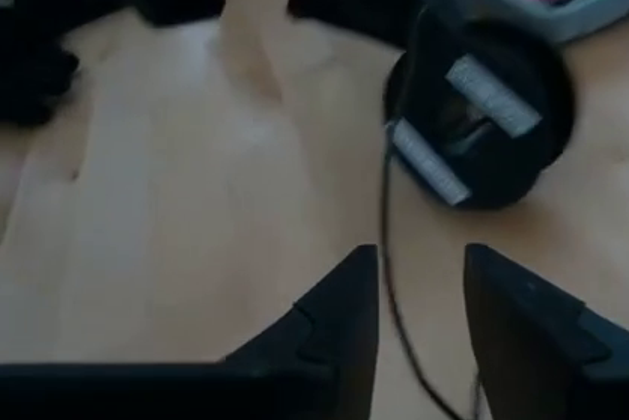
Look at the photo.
Judging by eye, the small black spool at (492, 154) is 17.5 cm from the camera.
To grasp the small black spool at (492, 154), the gripper must open about 6.1 cm.
